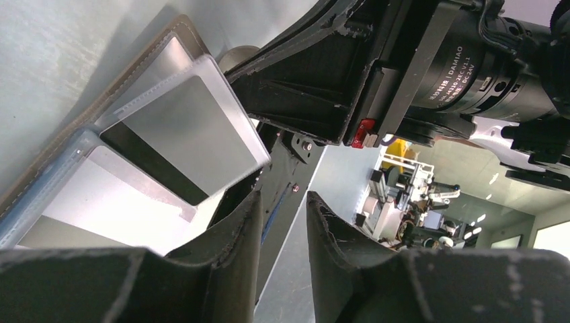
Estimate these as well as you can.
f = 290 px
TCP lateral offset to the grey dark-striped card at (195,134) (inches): 2.0 left
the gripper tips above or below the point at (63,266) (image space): above
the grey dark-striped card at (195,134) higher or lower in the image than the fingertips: higher
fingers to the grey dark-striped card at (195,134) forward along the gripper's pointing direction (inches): 1.5
